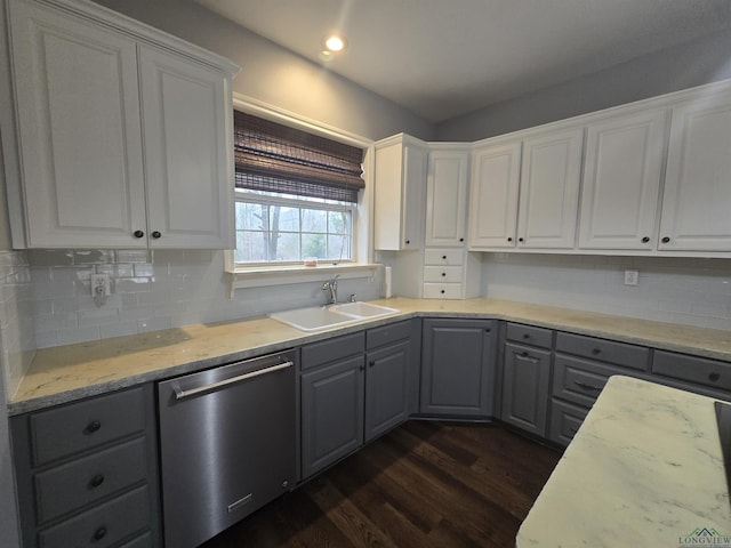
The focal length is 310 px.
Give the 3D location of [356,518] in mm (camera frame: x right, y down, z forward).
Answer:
(-44, 1248, 1581)

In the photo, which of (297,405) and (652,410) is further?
(297,405)

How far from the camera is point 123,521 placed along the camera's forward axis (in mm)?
1174

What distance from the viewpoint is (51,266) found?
1.38m

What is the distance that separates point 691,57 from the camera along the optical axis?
195 cm

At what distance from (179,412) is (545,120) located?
10.3ft

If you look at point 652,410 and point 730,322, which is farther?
point 730,322

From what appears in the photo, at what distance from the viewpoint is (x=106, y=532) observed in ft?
3.75

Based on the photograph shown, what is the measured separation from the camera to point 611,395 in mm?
989

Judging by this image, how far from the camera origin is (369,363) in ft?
6.61

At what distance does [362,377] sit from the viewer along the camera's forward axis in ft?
6.52

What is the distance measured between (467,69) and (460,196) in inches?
36.9

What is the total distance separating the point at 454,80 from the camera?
244 cm

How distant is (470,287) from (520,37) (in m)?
1.82

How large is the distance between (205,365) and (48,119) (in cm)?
109

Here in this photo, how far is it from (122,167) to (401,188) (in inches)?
71.1

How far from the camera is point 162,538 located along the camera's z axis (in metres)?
1.27

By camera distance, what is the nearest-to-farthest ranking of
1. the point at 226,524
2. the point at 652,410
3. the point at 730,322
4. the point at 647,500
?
the point at 647,500 < the point at 652,410 < the point at 226,524 < the point at 730,322

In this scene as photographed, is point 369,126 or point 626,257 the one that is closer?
point 626,257

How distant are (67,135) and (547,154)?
2.73m

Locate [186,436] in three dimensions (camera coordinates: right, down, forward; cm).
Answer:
(-74, 68, 129)

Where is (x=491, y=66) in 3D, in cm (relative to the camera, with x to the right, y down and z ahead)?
(91, -150, 225)

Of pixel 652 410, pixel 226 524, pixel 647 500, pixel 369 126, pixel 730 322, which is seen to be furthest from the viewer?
pixel 369 126
